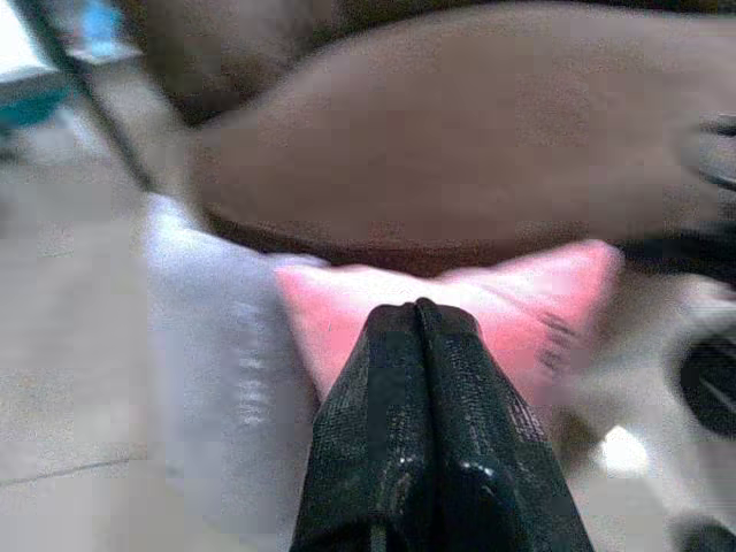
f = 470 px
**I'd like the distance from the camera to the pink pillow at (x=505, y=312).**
Looks like 36.4 cm.

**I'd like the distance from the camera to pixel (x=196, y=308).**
Looks like 45.1 cm.

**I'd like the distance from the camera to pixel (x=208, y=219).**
Looks like 52.3 cm.

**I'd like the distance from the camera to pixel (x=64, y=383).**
Looks like 81.4 cm.

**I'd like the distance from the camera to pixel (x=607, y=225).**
Looks like 40.5 cm.

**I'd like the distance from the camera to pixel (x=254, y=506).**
Looks like 51.2 cm.

